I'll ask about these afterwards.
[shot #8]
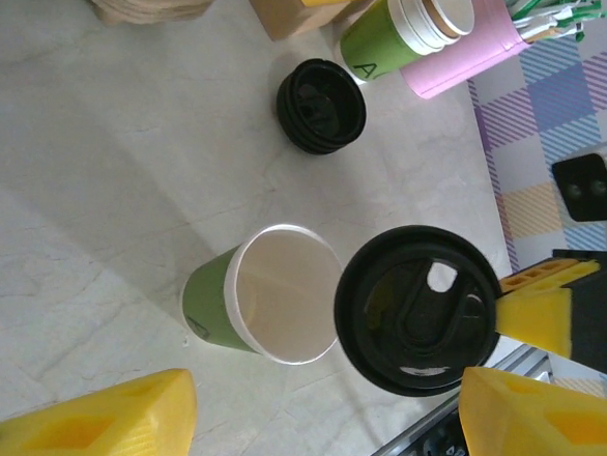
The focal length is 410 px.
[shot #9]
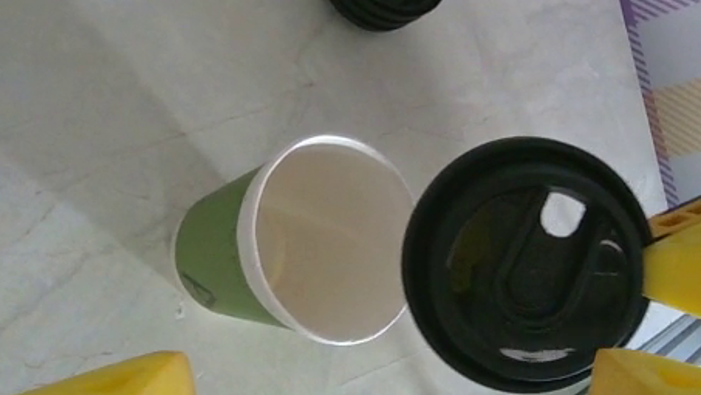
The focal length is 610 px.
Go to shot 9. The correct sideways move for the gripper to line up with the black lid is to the right.
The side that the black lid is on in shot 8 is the right.
